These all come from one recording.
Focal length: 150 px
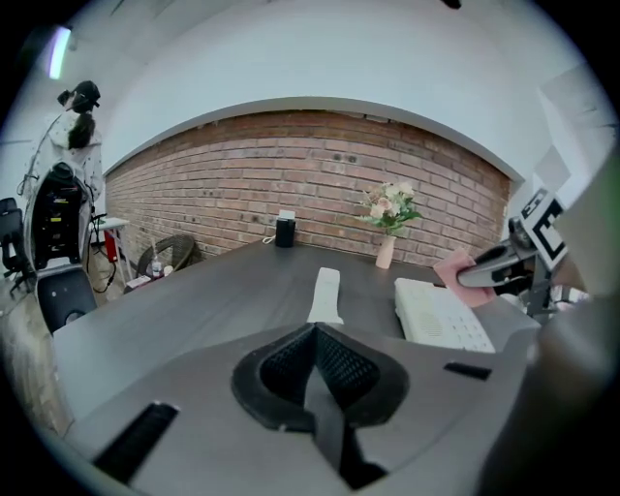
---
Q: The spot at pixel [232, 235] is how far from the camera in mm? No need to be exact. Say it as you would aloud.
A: seven hundred ninety-six millimetres
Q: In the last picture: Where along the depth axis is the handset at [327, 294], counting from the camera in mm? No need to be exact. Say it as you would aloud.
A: two hundred seventy-four millimetres
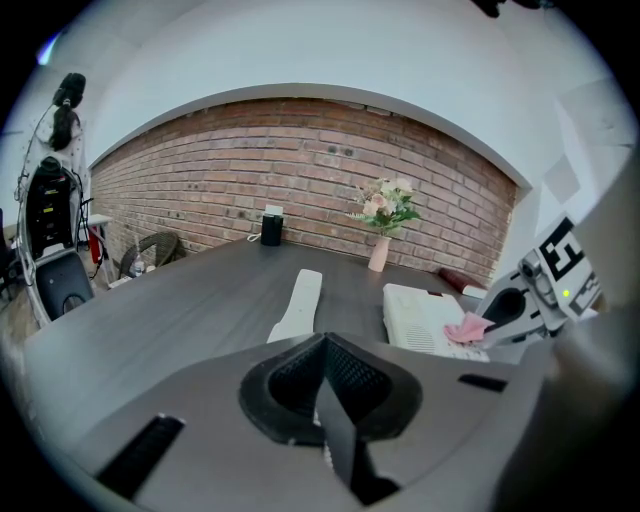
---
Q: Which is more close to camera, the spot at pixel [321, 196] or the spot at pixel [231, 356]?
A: the spot at pixel [231, 356]
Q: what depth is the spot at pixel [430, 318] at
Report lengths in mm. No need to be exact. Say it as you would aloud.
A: one hundred ninety-two millimetres
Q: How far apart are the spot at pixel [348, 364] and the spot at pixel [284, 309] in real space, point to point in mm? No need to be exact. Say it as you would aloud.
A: one hundred ninety-six millimetres
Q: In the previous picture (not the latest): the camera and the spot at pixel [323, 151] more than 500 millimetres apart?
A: yes
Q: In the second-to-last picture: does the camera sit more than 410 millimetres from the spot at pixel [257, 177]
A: yes
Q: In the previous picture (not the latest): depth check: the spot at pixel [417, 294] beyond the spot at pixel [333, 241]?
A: no
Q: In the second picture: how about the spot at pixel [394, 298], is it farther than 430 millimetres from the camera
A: no
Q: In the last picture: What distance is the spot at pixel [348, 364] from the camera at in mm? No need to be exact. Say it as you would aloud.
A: seventy-two millimetres
